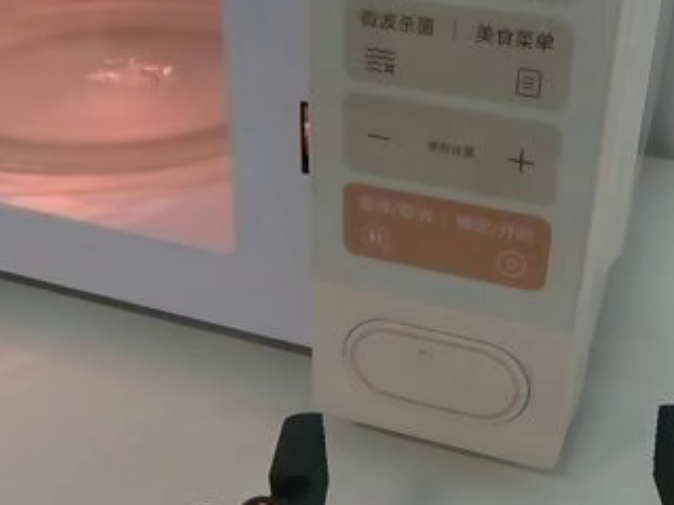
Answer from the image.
Input: Checking: how far is the cream pill-shaped button from my camera right now? Round it.
Output: 10in
Input: What's the physical length of the orange key? Round it.
Output: 2in
Input: The cream pill-shaped button located at (436,377) to the orange key located at (446,246), how far? Round it.
Output: 2in
